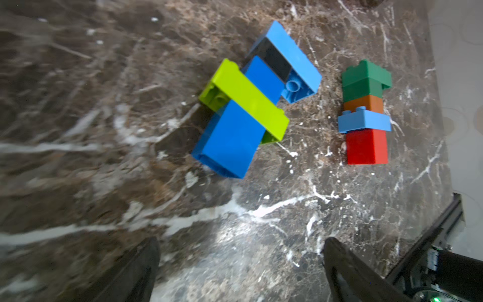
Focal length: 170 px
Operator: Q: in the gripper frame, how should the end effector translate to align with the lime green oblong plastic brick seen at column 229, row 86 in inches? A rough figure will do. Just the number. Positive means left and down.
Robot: (0, -3)
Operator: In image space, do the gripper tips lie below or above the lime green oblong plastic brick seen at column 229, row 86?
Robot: below
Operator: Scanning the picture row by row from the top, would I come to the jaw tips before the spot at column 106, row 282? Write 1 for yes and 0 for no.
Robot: 1
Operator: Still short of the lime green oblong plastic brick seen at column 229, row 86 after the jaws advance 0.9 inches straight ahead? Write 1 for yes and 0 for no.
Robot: 1
